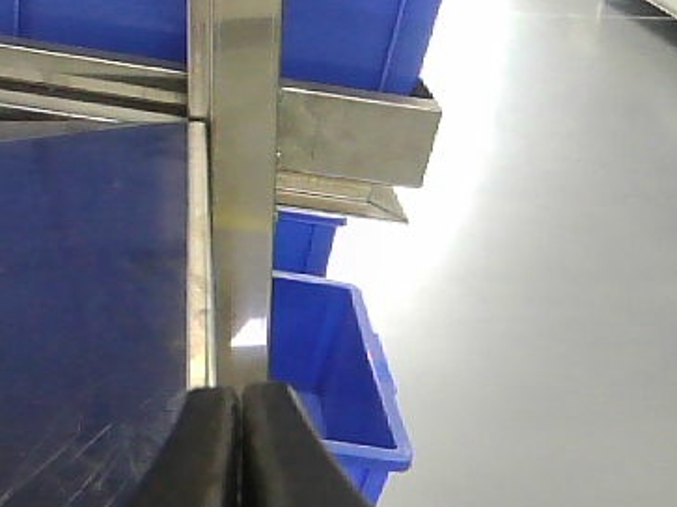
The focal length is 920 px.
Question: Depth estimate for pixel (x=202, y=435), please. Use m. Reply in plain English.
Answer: The distance between the lens and pixel (x=202, y=435) is 0.10 m.

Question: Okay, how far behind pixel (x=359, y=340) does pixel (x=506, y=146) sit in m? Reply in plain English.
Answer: Measured from the camera, pixel (x=506, y=146) sits behind pixel (x=359, y=340) by 1.56 m.

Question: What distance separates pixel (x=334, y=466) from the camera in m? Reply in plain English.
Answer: Relative to the camera, pixel (x=334, y=466) sits at a depth of 0.10 m.

